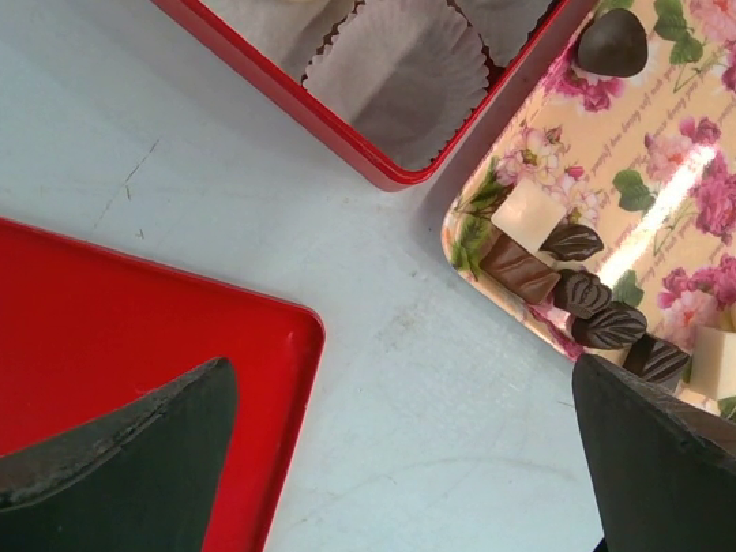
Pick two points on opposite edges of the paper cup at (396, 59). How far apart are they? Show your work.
Physical span ~ 7.0 cm
Opposite edges: (346, 19), (467, 116)
Span in pixels = sqrt((467 - 346)**2 + (116 - 19)**2) = 155 px
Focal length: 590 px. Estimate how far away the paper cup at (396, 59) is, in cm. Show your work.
Distance = focal length * physical span / span in pixels = 590 * 7.0 / 155 = 26.6 cm
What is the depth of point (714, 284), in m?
0.314
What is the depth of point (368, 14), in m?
0.264
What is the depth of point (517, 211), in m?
0.278
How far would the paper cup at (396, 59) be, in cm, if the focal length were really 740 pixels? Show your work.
Distance = focal length * physical span / span in pixels = 740 * 7.0 / 155 = 33.4 cm
